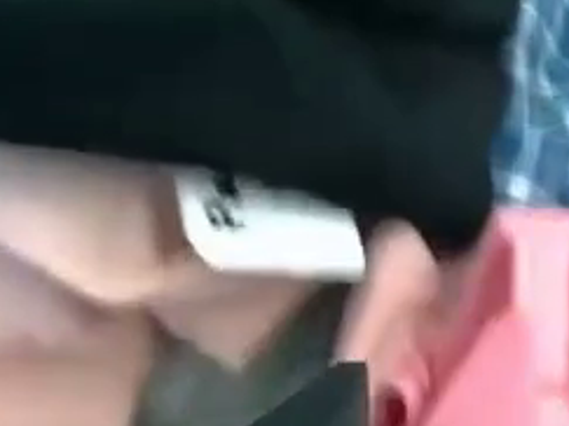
1. the depth at the point at <134, 235>?
13.2 centimetres, roughly.
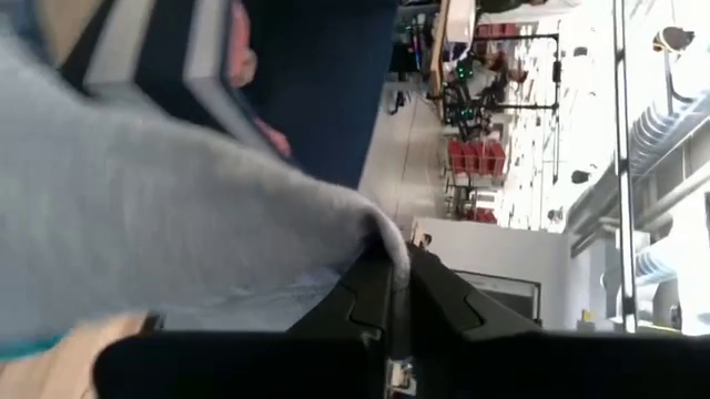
2. the depth at the point at <355, 234>?
10.2 centimetres, roughly.
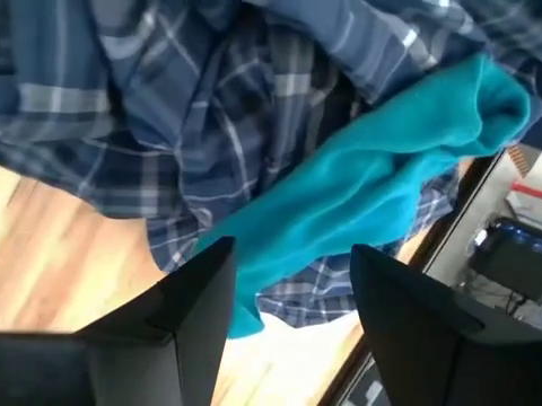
3. the depth at the point at <175, 344>?
5.6 centimetres, roughly.
